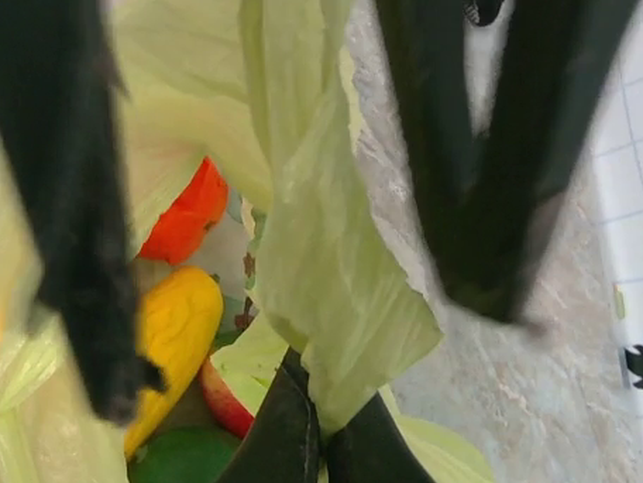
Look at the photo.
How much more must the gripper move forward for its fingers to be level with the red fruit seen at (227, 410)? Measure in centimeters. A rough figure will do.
Estimated 14cm.
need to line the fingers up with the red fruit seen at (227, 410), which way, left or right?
Easy: left.
